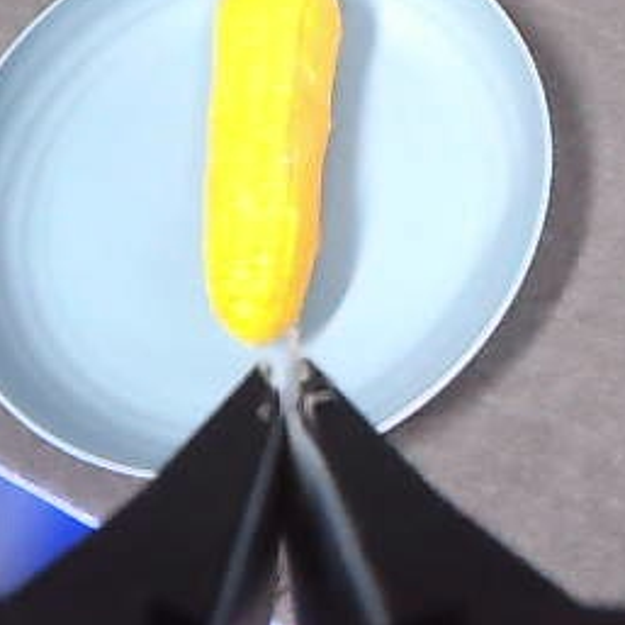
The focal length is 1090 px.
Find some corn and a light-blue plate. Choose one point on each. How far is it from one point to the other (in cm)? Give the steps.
Corn: pixel (276, 23), depth ≈ 35.5 cm
Light-blue plate: pixel (69, 207), depth ≈ 38.3 cm
Gap across the image ≈ 9.5 cm
Depth gap = 38.3 - 35.5 = 2.8 cm
Straight-line distance = √(gap across the image² + depth gap²) = √(9.5² + 2.8²) = 9.9 cm
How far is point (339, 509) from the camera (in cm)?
9.3
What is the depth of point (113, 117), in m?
0.397
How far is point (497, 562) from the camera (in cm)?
8.5
